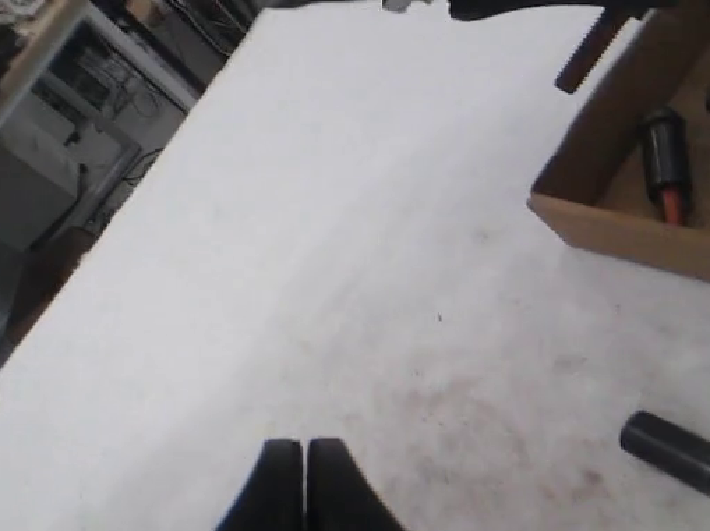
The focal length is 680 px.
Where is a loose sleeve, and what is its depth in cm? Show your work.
Location: (677, 450)
Edge pixels: (666, 474), (688, 431)
Apparent size = √((688 - 666)² + (474 - 431)²) = 48 px
Real size ≈ 1.7 cm
Distance = focal length · real size / apparent size = 680 · 1.7 / 48 = 24.1 cm
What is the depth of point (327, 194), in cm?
49.2
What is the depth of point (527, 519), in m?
0.277
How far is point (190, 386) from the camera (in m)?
0.479
